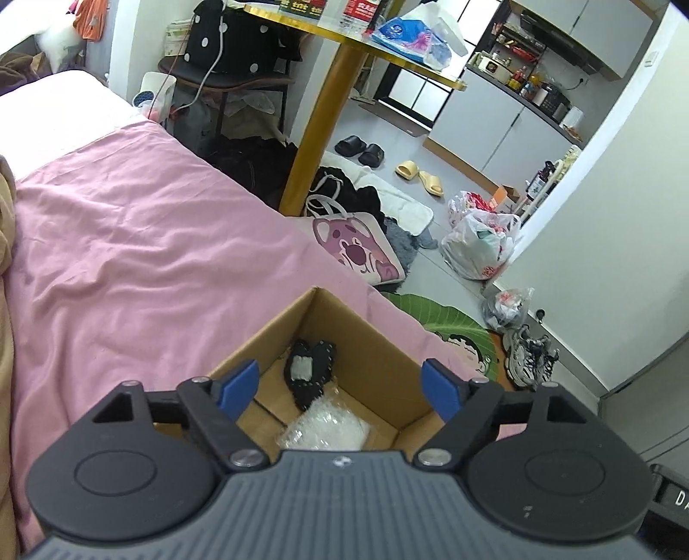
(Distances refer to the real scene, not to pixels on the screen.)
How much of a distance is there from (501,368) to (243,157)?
1.181 meters

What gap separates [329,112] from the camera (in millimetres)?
733

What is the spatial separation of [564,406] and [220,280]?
325 mm

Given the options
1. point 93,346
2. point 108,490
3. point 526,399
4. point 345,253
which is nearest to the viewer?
point 108,490

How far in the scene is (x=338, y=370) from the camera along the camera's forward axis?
11.55 inches

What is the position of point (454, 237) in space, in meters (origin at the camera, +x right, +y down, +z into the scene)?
(0.466, -0.212, 1.254)

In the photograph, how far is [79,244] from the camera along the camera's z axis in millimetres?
280

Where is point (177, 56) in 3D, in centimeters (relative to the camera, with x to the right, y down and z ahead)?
(-60.3, -85.9, 83.4)

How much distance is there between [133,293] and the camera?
28.1cm

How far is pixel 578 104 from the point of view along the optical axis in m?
1.649

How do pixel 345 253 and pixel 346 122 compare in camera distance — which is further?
pixel 346 122

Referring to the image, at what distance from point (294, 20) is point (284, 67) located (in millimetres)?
800

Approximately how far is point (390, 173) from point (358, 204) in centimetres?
63.0

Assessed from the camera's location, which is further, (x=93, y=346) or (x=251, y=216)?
(x=251, y=216)

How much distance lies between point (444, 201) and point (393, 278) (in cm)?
87.9

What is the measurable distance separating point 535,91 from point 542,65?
0.986ft

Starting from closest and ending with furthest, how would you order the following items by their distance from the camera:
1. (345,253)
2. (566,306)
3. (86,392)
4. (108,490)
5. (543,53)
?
(108,490), (86,392), (345,253), (566,306), (543,53)

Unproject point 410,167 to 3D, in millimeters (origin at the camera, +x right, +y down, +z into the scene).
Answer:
(390, -682, 1684)

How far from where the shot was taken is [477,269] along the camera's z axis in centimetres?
123.5

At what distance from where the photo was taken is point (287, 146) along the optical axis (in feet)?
3.583

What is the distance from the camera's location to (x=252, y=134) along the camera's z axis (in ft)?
3.940

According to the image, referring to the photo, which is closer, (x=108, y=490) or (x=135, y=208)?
(x=108, y=490)

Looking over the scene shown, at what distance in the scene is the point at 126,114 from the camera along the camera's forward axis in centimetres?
45.4
